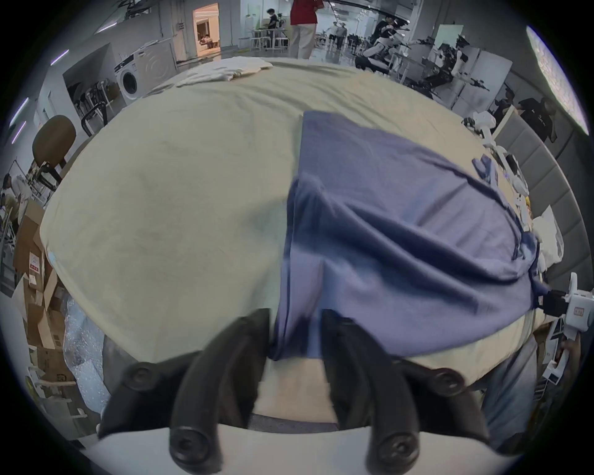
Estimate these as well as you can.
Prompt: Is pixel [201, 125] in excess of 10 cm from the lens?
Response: yes

